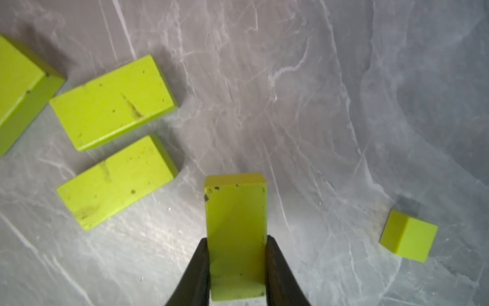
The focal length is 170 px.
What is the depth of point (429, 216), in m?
0.154
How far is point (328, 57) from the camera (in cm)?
12.9
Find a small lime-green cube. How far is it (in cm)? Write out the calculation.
Pixel: (408, 235)
Opposite edges: (400, 256), (415, 217)
Size in pixels = √((415 - 400)² + (256 - 217)²) = 42 px
Actual size ≈ 3.1 cm
Depth = focal length · actual size / size in pixels = 170 · 3.1 / 42 = 12.5 cm
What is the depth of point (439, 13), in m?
0.138
